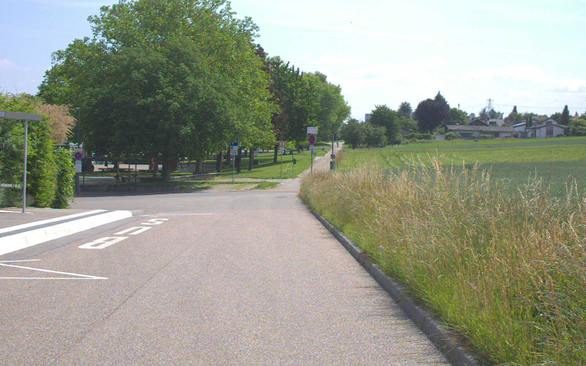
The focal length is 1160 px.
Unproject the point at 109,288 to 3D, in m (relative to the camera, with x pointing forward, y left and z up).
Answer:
(14.25, 2.25, -1.29)

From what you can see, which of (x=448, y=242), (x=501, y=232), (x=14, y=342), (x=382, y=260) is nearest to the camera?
(x=501, y=232)

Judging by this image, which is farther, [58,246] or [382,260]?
[58,246]

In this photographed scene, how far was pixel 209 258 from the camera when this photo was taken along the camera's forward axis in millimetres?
19193

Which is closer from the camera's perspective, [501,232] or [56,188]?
[501,232]

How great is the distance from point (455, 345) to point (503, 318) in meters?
1.12

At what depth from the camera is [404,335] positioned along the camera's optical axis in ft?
33.8

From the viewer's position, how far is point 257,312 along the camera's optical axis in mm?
11924

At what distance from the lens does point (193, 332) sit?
10440mm

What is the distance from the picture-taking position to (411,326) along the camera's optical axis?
1084cm

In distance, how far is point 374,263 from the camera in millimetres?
17432

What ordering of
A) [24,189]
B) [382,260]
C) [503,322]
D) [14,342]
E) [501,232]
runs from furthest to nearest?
[24,189] > [382,260] > [14,342] > [501,232] > [503,322]

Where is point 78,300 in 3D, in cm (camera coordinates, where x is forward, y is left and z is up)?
(1294, 238, -130)

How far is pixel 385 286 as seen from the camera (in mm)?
14548

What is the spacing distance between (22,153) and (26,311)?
77.5 ft

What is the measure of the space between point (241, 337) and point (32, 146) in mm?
25439

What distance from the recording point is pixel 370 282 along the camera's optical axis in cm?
1512

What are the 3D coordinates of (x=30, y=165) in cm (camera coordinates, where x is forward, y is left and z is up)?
(3499, 790, 53)

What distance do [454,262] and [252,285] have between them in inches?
182

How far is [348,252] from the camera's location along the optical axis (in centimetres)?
2064

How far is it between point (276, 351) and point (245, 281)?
19.1 ft

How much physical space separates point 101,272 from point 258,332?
6292mm

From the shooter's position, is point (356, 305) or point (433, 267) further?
point (356, 305)
